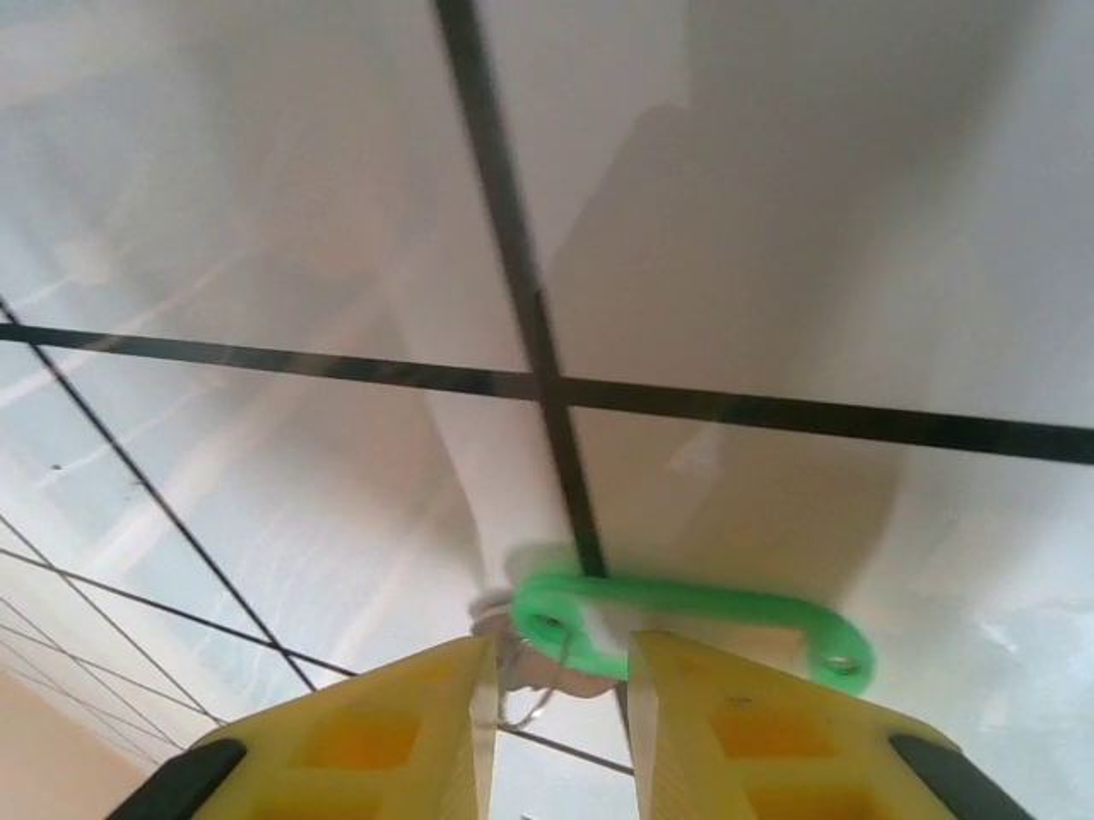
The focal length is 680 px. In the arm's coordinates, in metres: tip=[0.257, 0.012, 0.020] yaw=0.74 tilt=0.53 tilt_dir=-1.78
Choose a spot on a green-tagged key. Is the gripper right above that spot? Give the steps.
Green-tagged key: at (684, 598)
Going straight down, the gripper lands at: (580, 626)
Gap right in the image ≈ 0.014 m
Gap up in the image ≈ 0.013 m
Image right, in the arm's axes = (cos(yaw), sin(yaw)) = (cos(0.74), sin(0.74)) = (0.738, 0.674)
Image up, in the arm's axes = (-sin(yaw), cos(yaw)) = (-0.674, 0.738)
Move = gap right · image right + gap up · image up = 0.014 · (0.738, 0.674) + 0.013 · (-0.674, 0.738) = (0.002, 0.019) m
New position = tip + move = (0.257, 0.012) + (0.002, 0.019) = (0.259, 0.031) m
Distance to move = √(0.002² + 0.019²) = 0.019 m
Lined up (within 0.02 m)? 0.019 < 0.02, so yes
